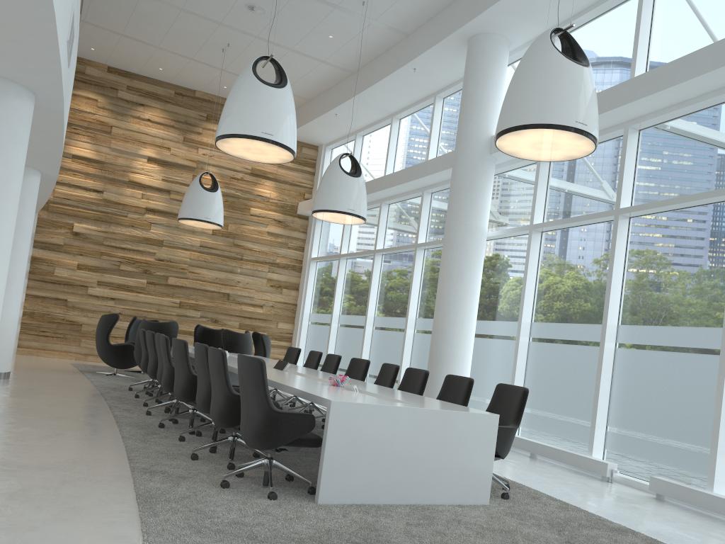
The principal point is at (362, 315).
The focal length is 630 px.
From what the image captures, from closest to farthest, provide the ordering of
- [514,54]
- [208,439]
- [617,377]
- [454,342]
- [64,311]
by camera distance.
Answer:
[208,439] < [617,377] < [454,342] < [514,54] < [64,311]

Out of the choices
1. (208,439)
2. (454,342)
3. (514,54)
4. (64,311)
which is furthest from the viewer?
(64,311)

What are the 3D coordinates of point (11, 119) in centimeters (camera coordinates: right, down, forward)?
(-316, -177, 566)

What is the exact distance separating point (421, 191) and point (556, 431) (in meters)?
5.57

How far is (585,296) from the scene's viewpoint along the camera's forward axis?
814 centimetres

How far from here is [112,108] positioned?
14.3m

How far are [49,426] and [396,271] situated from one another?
7.95m

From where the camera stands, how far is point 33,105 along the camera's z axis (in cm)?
594

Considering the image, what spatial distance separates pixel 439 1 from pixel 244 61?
4839 millimetres

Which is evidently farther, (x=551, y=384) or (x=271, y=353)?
(x=271, y=353)

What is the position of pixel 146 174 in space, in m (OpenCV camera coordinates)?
(-5.03, -3.28, 14.61)

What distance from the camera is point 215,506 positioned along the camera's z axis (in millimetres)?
4013

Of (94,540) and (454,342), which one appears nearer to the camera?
(94,540)

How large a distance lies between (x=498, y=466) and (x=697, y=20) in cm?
554

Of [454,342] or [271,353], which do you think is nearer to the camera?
[454,342]

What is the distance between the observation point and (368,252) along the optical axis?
13533 millimetres

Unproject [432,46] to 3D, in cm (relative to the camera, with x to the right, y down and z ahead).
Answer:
(114, -442, 1031)

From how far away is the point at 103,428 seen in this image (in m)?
6.27

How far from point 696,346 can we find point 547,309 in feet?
7.91

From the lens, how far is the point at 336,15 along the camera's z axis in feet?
35.3

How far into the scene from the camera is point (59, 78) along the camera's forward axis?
545 cm

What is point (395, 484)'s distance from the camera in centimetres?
466

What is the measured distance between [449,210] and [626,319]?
10.8 feet
